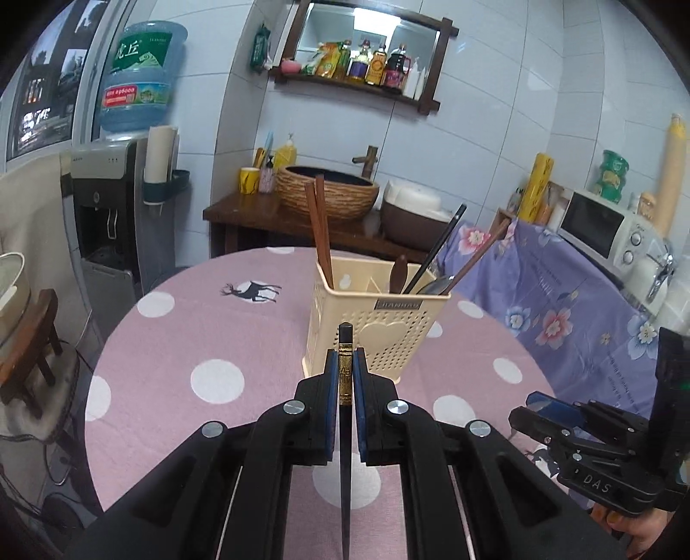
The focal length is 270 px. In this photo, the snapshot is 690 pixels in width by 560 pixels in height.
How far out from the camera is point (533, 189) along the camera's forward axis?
0.958 m

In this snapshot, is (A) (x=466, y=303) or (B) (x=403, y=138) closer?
(A) (x=466, y=303)

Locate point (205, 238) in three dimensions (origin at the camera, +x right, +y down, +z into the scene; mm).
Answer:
(-534, -193, 899)

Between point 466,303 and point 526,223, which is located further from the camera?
point 526,223

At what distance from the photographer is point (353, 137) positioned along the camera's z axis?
107.1 centimetres

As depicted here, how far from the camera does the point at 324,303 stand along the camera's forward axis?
0.808 ft

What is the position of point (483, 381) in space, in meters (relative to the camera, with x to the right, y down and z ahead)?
(0.235, 0.159, 0.390)

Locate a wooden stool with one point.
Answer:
(30, 345)

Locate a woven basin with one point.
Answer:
(328, 194)

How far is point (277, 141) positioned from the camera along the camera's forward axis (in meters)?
1.067

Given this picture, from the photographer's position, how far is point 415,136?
1.061 meters

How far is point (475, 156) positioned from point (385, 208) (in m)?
0.709

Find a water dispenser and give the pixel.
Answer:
[112,207]

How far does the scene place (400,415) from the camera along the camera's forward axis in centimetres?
7.1

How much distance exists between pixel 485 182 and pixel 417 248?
717mm

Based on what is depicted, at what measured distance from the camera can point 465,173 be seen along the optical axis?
114.5 cm

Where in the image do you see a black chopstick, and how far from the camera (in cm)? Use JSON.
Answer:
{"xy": [345, 431], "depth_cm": 10.8}

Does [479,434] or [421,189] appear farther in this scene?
[421,189]

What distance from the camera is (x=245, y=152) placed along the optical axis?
991mm

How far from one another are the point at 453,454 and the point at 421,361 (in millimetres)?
366

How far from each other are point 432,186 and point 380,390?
129.5cm
